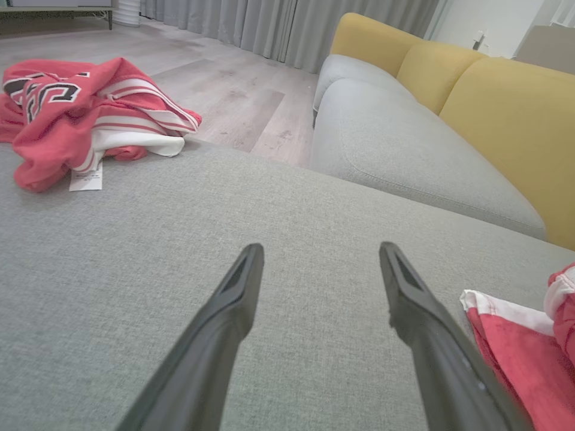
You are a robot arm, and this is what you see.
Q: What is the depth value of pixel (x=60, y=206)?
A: Roughly 260 mm.
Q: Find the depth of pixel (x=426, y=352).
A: About 66 mm from the camera.
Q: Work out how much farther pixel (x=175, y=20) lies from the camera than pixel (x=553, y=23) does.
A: I'd say 2097 mm.
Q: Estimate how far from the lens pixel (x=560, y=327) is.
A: Roughly 203 mm.
